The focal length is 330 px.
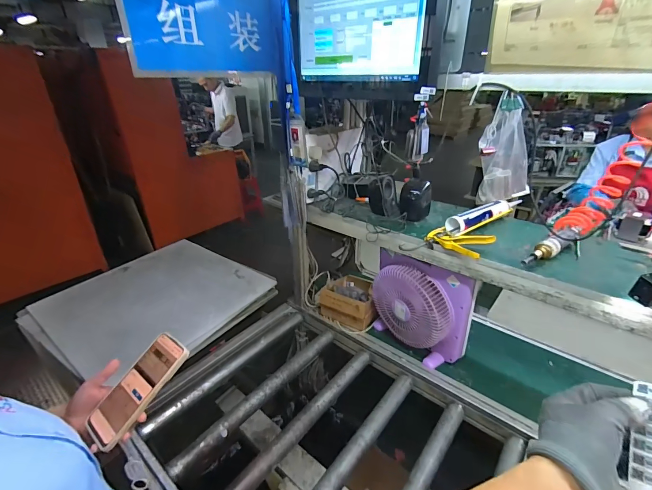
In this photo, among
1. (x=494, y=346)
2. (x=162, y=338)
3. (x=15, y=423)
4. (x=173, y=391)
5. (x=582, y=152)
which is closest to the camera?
(x=15, y=423)

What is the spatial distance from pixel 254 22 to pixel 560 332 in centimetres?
136.5

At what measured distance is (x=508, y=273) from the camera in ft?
2.409

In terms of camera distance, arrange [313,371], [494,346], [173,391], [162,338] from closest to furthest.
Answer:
1. [162,338]
2. [173,391]
3. [494,346]
4. [313,371]

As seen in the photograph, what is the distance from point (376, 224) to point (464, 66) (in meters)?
0.433

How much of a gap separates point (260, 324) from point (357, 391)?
0.427 m

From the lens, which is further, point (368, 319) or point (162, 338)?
point (368, 319)

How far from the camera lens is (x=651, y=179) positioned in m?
1.288

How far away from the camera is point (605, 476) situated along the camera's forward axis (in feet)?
0.830

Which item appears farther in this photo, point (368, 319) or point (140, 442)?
point (368, 319)

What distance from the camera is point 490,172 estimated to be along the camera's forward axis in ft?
3.259

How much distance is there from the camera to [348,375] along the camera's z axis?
0.969 meters

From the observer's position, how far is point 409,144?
4.764 feet

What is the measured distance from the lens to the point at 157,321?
997mm

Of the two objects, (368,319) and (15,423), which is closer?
(15,423)

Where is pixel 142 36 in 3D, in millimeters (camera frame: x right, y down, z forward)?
(-364, -413, 652)

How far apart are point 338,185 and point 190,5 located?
590 millimetres

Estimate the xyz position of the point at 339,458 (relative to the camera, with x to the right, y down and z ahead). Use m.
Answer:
(0.032, 0.492, 0.759)

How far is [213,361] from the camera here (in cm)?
107.9

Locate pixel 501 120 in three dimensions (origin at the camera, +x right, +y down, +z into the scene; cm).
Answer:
(49.0, -34.8, 91.9)

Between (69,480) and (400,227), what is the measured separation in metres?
0.815

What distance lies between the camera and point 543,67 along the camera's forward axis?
0.525 meters

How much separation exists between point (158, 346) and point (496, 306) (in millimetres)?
1196
